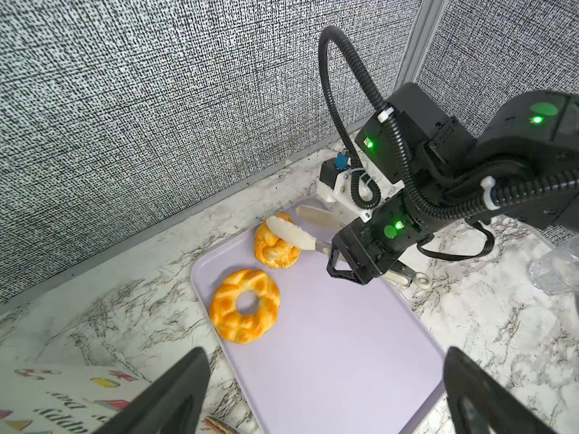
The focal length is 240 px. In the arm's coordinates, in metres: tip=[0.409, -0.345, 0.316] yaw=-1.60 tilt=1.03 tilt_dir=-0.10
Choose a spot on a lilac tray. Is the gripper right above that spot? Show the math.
Lilac tray: at (341, 371)
Spot straight below the gripper: (299, 378)
Gap right in the picture ≈ 0.062 m
Gap up in the picture ≈ 0.008 m
Picture right, in the arm's axes = (cos(yaw), sin(yaw)) = (cos(-1.60), sin(-1.60)) = (-0.029, -1.000)
Picture up, in the arm's axes = (-sin(yaw), cos(yaw)) = (1.000, -0.029)
Move = gap right * picture right + gap up * picture up = 0.062 * (-0.029, -1.000) + 0.008 * (1.000, -0.029) = (0.006, -0.062) m
Target = tip + move = (0.409, -0.345) + (0.006, -0.062) = (0.415, -0.407) m
Distance to move = sqrt(0.006^2 + (-0.062)^2) = 0.062 m
Lined up (within 0.02 m)? 0.062 >= 0.02, so no
